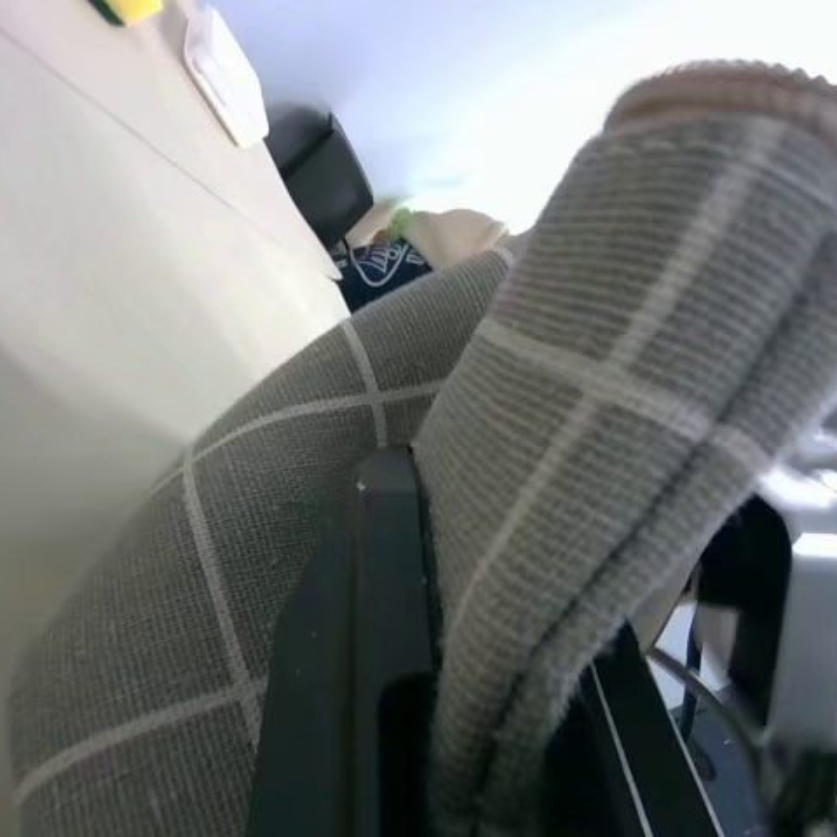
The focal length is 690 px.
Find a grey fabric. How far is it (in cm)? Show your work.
Pixel: (708, 278)
Edge pixels: (445, 644), (810, 135)
Apparent size = sqrt((810 - 445)^2 + (644 - 135)^2) = 626 px
Actual size ≈ 5.2 cm
Distance = focal length * actual size / apparent size = 690 * 5.2 / 626 = 5.7 cm
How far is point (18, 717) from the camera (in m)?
0.094
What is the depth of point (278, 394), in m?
0.112
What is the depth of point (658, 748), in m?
0.054
